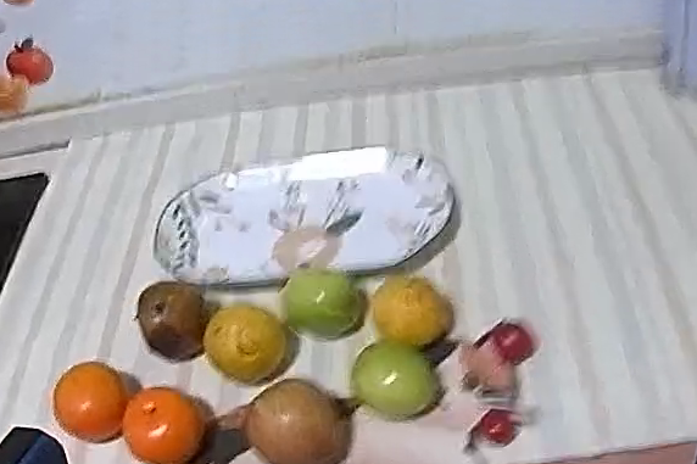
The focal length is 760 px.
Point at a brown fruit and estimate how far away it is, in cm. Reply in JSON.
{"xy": [300, 426], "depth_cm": 49.4}
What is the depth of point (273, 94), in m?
0.857
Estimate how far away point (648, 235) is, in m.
0.641
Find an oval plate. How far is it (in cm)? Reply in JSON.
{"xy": [361, 212], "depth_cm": 70.6}
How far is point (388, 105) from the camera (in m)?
0.839
